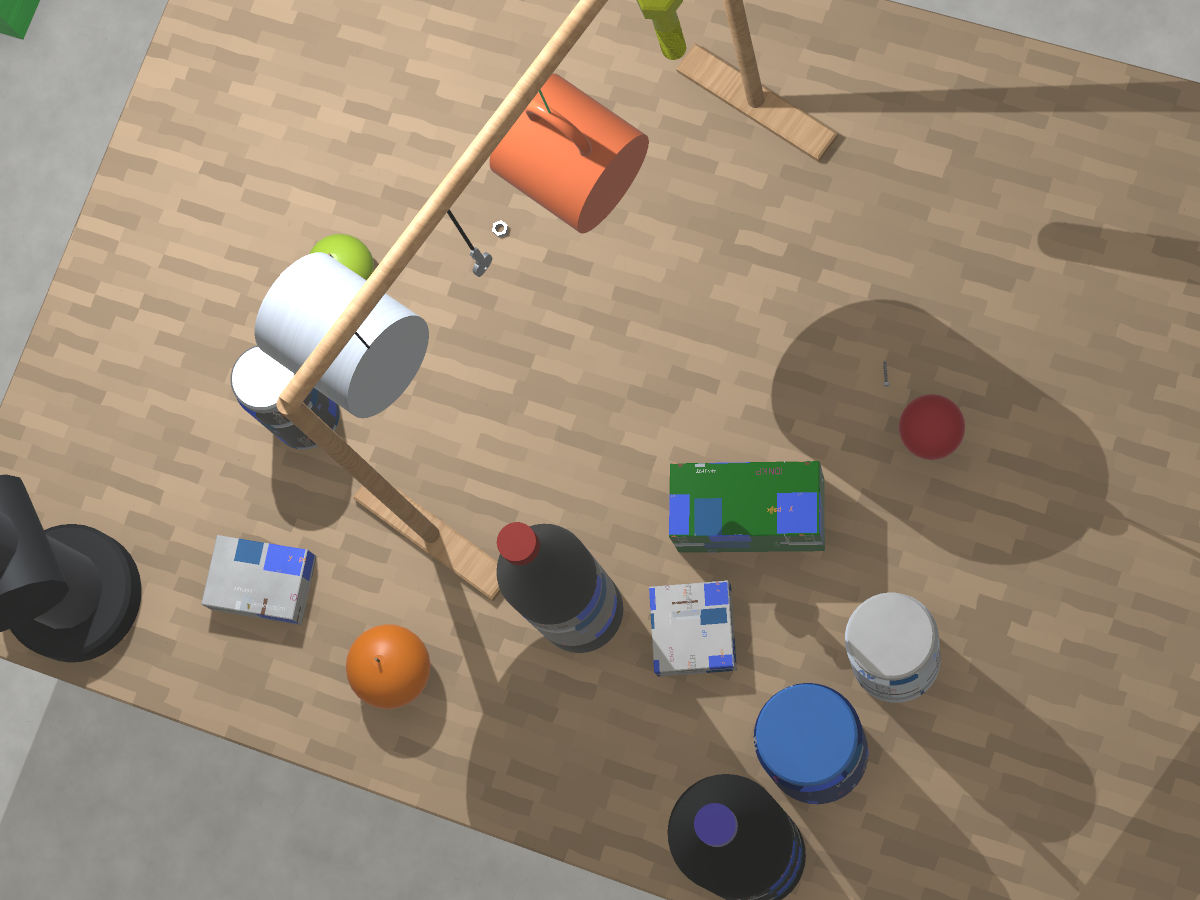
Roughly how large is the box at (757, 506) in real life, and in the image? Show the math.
True size: about 13.1 cm
Edge pixels: (669, 507), (824, 506)
Apparent size = sqrt((824 - 669)^2 + (507 - 506)^2) = 155 px
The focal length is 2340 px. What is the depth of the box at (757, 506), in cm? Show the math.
Depth = focal length * true size / apparent size = 2340 * 13.1 / 155 = 197.8 cm
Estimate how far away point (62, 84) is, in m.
3.068
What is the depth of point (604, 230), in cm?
213.0
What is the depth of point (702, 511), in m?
1.981
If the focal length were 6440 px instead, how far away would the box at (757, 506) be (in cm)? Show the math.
Depth = focal length * true size / apparent size = 6440 * 13.1 / 155 = 544.3 cm
